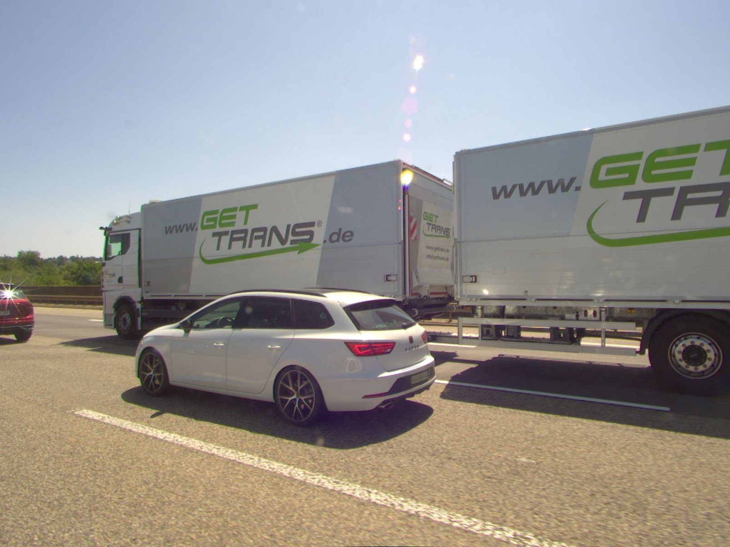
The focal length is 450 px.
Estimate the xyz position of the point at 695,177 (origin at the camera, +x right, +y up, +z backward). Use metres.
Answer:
(4.33, 1.21, -5.69)

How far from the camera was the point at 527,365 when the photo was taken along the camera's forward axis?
26.3 feet

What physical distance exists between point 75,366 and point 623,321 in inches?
376

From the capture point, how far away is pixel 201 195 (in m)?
11.0

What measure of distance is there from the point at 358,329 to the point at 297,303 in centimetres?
88

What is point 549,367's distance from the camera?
7860 millimetres

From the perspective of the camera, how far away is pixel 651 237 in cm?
593

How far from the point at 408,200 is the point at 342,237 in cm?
145

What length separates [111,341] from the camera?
12.4 meters

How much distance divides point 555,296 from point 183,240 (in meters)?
9.05

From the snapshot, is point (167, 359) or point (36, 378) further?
point (36, 378)

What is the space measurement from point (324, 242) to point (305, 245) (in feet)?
1.96

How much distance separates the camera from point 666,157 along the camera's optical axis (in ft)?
19.3

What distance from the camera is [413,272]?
8137mm

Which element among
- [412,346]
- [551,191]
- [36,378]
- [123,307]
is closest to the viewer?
[412,346]

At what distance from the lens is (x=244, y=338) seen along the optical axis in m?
5.31

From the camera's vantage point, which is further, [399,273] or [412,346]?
[399,273]

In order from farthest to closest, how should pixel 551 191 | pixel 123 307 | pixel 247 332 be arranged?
1. pixel 123 307
2. pixel 551 191
3. pixel 247 332

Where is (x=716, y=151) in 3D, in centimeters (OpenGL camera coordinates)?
(451, 150, -557)

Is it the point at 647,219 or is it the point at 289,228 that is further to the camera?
the point at 289,228

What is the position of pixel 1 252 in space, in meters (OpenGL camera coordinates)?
(-19.00, 1.02, -24.41)

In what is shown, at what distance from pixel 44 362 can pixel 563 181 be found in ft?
33.0

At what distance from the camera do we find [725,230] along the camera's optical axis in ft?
18.0
